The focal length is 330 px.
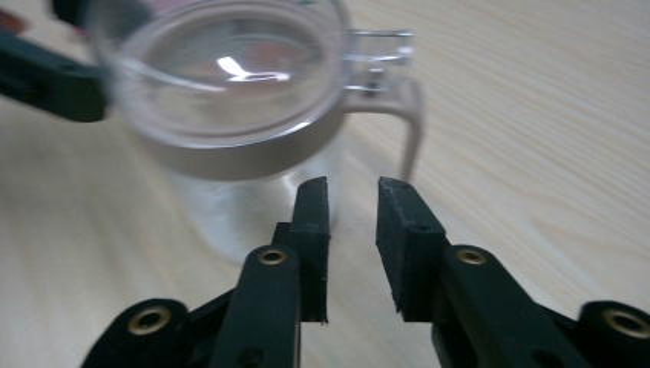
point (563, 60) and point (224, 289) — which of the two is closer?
point (224, 289)

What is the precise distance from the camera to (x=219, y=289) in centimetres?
16.0

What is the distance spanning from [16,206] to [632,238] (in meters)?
0.338

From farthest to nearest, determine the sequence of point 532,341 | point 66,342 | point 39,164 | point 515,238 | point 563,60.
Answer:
point 563,60, point 39,164, point 515,238, point 66,342, point 532,341

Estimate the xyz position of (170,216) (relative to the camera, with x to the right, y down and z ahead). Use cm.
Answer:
(-8.4, 1.8, 18.1)

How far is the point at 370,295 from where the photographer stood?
0.159 m

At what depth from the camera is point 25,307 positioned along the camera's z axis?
0.502ft

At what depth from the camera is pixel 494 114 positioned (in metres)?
0.231

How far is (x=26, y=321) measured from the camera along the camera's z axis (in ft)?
0.491

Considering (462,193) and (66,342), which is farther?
(462,193)

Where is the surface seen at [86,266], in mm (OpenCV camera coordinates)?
(-118, 41, 165)

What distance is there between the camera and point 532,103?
0.239 meters

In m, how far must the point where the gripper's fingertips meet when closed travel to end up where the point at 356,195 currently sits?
0.078

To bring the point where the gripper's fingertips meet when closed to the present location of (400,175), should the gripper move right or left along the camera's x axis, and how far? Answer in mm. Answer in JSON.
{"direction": "right", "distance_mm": 34}

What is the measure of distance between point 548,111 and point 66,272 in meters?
0.309

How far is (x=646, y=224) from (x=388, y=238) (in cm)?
18.8

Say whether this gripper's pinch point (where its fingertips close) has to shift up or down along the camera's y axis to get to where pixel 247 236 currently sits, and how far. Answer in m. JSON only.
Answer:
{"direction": "down", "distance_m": 0.019}

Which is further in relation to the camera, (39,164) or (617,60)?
(617,60)

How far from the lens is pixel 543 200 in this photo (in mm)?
191

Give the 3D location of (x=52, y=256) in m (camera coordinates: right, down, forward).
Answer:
(-0.137, 0.037, 0.167)

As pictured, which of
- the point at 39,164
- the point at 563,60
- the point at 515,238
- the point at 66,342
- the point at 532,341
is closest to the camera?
the point at 532,341

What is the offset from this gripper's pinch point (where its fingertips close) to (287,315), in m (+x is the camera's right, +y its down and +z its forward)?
(-0.015, 0.014, -0.059)

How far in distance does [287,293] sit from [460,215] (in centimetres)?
15.1

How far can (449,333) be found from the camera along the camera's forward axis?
0.069m

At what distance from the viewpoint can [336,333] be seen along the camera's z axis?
14.9cm

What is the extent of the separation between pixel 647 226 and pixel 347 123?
0.180 m

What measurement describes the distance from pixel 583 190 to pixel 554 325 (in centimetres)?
18.6
